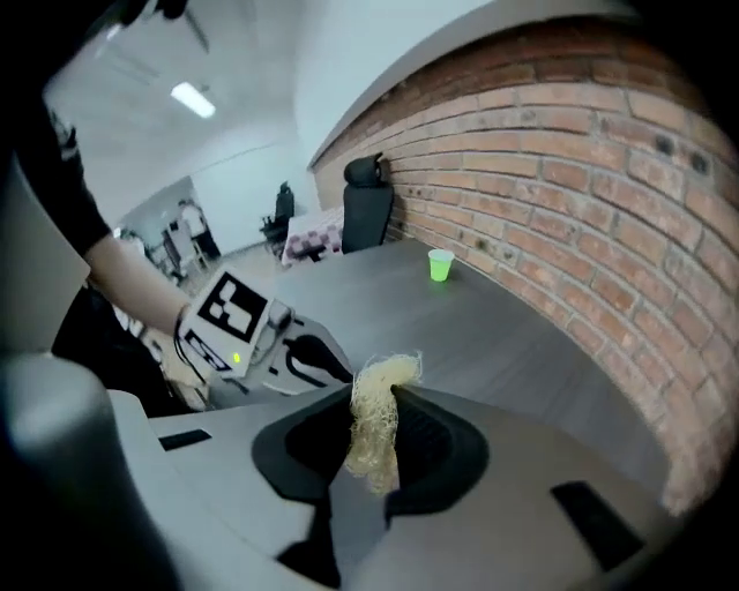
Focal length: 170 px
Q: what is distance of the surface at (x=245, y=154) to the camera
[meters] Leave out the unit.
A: 2.487
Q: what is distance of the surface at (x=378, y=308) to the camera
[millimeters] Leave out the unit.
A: 457
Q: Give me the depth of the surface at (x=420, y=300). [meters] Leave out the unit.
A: 0.467
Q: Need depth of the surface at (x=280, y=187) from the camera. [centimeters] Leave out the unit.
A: 309.4
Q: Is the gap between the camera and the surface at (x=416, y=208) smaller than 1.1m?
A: Yes.
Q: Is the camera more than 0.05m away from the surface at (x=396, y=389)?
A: Yes.
